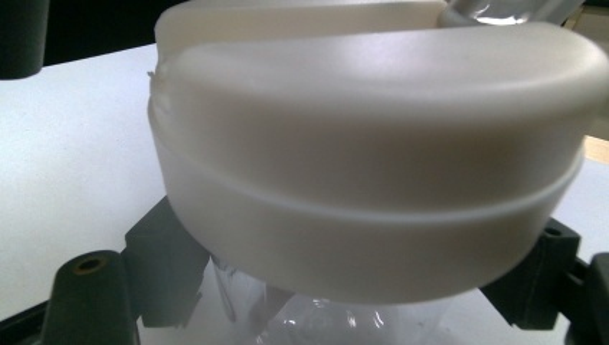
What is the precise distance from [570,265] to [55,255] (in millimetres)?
195

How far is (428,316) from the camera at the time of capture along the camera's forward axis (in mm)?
113

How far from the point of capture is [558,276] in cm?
7.0

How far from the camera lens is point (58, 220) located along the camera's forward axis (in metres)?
0.164

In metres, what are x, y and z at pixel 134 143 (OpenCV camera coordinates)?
(-0.123, -0.021, 0.226)

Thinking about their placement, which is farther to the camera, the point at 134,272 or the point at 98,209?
the point at 98,209

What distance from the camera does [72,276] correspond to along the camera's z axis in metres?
0.057

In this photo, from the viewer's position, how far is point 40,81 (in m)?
0.307

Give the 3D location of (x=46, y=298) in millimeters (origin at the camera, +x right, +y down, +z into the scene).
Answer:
(-107, 52, 129)

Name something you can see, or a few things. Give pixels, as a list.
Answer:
- clear container [322,316]
- wide white lid [372,143]

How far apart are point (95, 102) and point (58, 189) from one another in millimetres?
121

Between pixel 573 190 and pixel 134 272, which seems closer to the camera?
pixel 134 272

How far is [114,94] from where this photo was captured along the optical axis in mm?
290

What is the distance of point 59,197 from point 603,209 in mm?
325

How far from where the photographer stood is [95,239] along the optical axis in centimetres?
15.6

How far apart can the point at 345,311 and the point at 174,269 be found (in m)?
0.066

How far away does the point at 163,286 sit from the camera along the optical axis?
69 millimetres

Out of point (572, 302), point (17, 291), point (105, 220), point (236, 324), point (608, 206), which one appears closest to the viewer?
point (572, 302)
